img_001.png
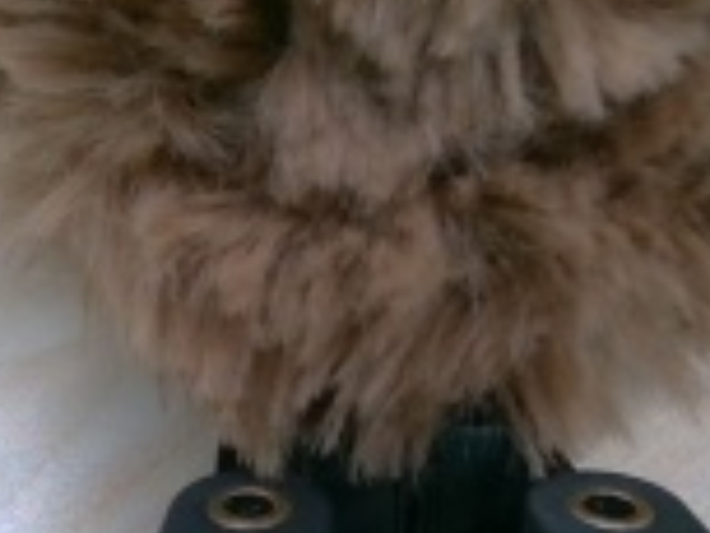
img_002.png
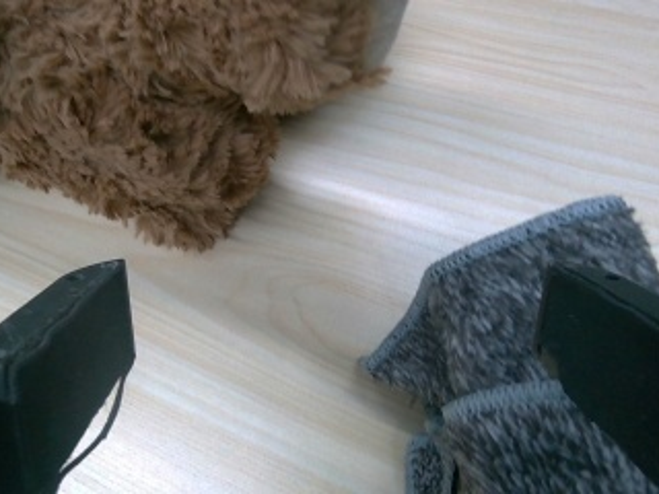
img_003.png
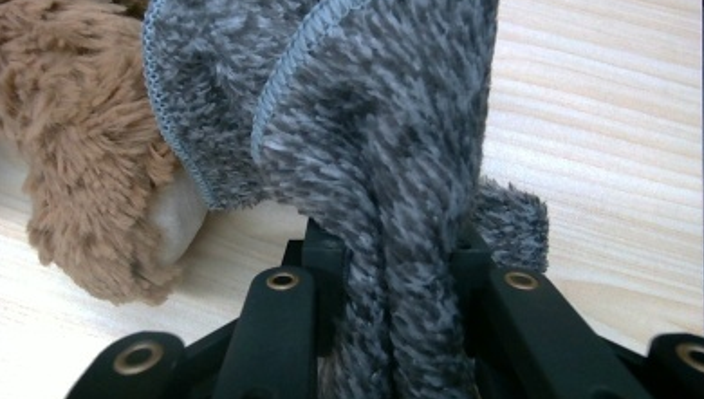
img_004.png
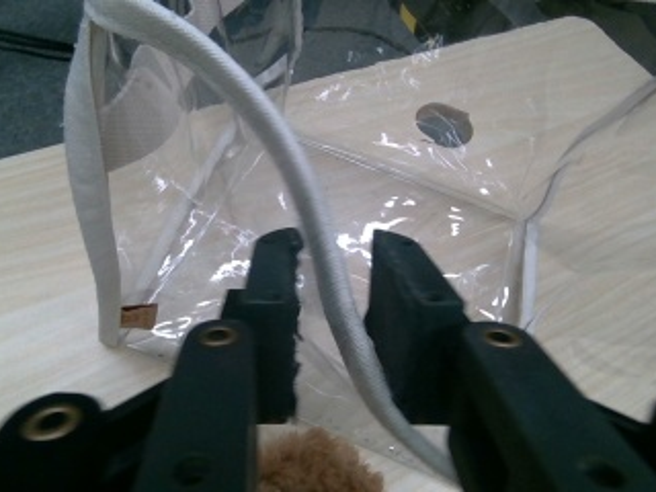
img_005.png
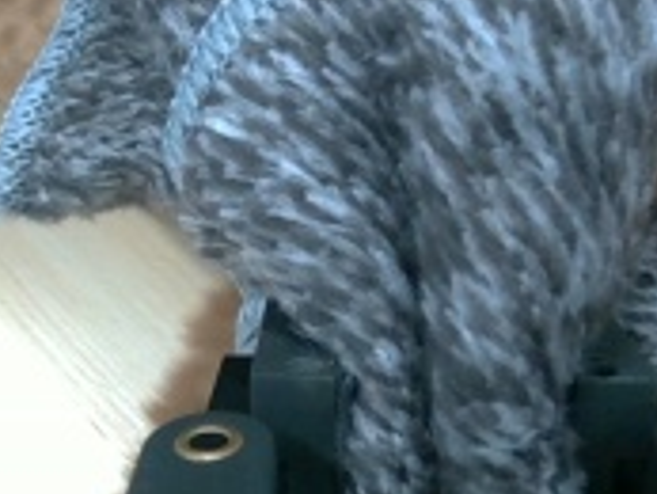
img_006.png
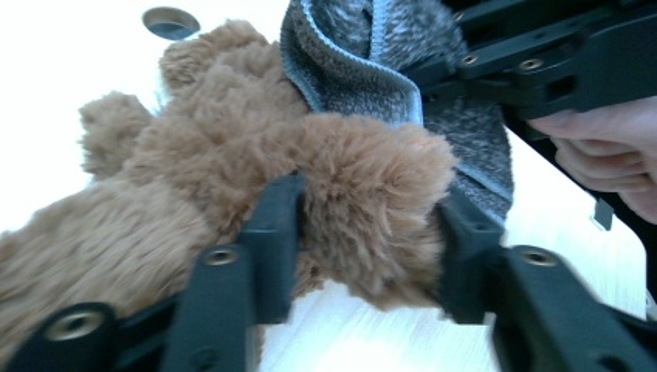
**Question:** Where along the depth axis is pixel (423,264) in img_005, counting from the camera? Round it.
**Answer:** Somewhere near 0.08 meters.

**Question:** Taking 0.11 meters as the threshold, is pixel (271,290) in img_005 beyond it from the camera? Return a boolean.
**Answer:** False

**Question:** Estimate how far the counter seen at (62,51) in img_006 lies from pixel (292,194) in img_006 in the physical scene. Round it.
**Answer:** They're about 0.27 meters apart.

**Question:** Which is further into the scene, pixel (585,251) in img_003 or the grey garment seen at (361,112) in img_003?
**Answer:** pixel (585,251) in img_003

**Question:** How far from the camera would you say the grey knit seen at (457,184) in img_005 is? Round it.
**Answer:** Its depth is about 0.07 meters.

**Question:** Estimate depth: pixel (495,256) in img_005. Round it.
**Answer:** 0.07 meters.

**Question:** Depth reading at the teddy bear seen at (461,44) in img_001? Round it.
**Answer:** It's 0.06 meters away.

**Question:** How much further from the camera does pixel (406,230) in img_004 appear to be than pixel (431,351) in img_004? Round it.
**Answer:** About 0.25 meters.

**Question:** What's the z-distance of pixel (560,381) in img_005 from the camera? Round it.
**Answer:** About 0.08 meters.

